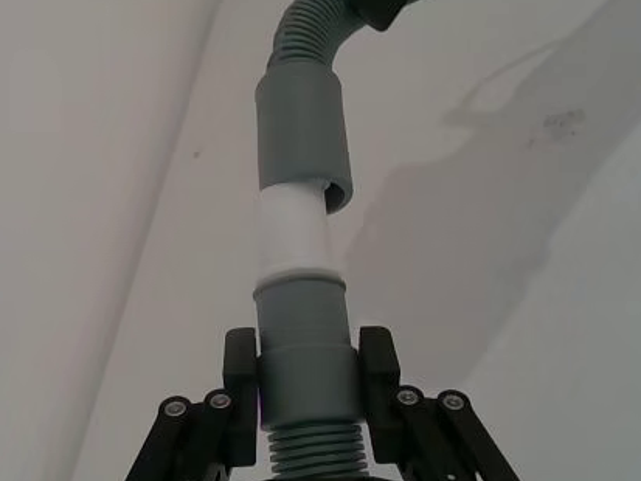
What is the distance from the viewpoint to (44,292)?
17.01 inches

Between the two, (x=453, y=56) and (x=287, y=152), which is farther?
(x=453, y=56)

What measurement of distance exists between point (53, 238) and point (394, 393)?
1.260 feet

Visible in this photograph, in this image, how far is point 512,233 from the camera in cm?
29.9

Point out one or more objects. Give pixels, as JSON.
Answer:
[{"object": "cuff", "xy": [301, 137]}]

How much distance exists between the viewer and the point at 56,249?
17.89 inches

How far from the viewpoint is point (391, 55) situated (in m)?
0.477

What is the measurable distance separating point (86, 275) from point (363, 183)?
23.9cm

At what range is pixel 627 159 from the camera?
0.299 meters

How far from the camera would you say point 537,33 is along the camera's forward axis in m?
0.404

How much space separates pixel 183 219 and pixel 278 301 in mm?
319

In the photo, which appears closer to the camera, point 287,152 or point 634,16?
point 287,152

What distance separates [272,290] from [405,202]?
0.676 ft

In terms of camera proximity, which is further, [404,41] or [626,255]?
[404,41]

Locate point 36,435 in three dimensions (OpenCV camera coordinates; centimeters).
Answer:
(-19.0, 13.0, 39.0)

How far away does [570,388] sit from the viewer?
23.2 centimetres

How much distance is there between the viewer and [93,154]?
1.686 feet

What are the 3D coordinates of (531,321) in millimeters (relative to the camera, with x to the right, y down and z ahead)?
(88, 34, 259)
